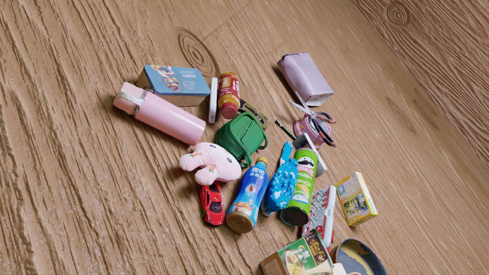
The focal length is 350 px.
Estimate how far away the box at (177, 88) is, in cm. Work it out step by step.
Edge pixels: (136, 83), (210, 89)
Actual size across the line of sight ≈ 18.4 cm
Size in the image = √((210 − 136)² + (89 − 83)²) = 74 px
Depth = focal length × actual size ÷ size in the image = 350 × 18.4 ÷ 74 = 87.0 cm
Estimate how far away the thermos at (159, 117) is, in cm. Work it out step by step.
Edge pixels: (118, 92), (202, 134)
Actual size across the line of sight ≈ 20.5 cm
Size in the image = √((202 − 118)² + (134 − 92)²) = 94 px
Depth = focal length × actual size ÷ size in the image = 350 × 20.5 ÷ 94 = 76.3 cm
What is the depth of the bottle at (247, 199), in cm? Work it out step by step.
Edge pixels: (260, 156), (237, 233)
Actual size across the line of sight ≈ 18.5 cm
Size in the image = √((260 − 237)² + (233 − 156)²) = 80 px
Depth = focal length × actual size ÷ size in the image = 350 × 18.5 ÷ 80 = 80.9 cm
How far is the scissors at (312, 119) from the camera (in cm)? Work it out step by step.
Edge pixels: (294, 91), (335, 146)
Actual size across the line of sight ≈ 22.1 cm
Size in the image = √((335 − 294)² + (146 − 91)²) = 69 px
Depth = focal length × actual size ÷ size in the image = 350 × 22.1 ÷ 69 = 112.1 cm
